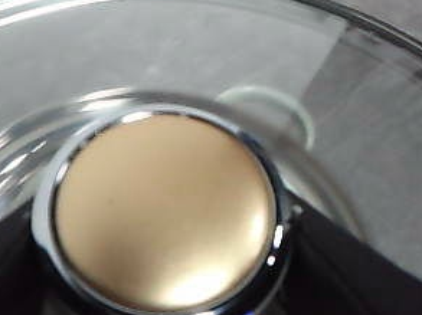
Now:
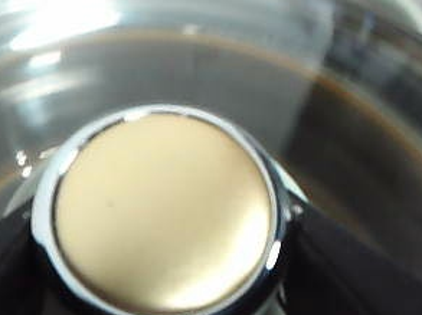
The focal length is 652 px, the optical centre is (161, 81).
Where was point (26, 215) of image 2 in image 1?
on the gripper
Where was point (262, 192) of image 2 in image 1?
moved
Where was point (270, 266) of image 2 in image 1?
moved
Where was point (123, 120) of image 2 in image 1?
moved
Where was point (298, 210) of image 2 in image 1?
on the gripper
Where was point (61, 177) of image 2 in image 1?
moved
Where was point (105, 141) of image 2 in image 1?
moved
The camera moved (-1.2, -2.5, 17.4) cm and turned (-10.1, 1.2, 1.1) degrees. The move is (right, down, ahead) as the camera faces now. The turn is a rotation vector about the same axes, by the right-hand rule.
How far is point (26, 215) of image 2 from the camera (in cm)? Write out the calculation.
Match in image 1: it moves with the camera, so can't triangulate
Estimated depth ≈ 11.7 cm
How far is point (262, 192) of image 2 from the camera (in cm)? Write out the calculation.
Match in image 1: it moved, so can't triangulate
Estimated depth ≈ 10.4 cm
